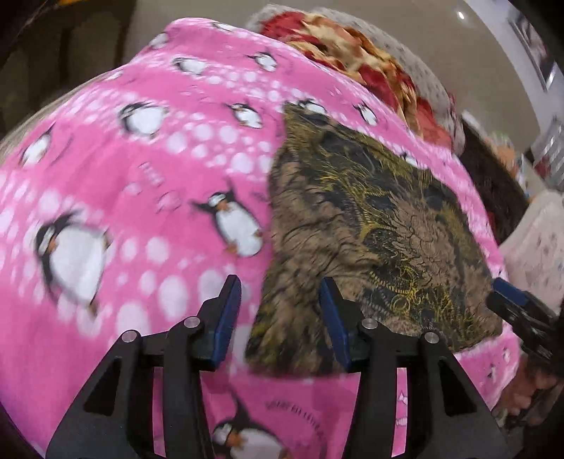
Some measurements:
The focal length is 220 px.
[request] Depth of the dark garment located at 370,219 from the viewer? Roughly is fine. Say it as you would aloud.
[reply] Eighteen centimetres
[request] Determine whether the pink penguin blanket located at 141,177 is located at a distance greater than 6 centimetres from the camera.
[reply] Yes
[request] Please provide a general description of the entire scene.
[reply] A dark, patterned piece of cloth lies on a bright pink covering decorated with penguins and pale dots, with black gripper fingers in the foreground. Behind it are a red and orange patterned fabric and a pale, upholstered-looking surface. A person's hand holding a black device is partly visible at the right edge.
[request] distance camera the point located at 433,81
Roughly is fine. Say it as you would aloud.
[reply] Sixty-eight centimetres
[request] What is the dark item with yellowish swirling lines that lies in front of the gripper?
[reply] It is a loosely folded piece of cloth.
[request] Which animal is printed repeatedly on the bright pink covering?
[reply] Black and white penguins
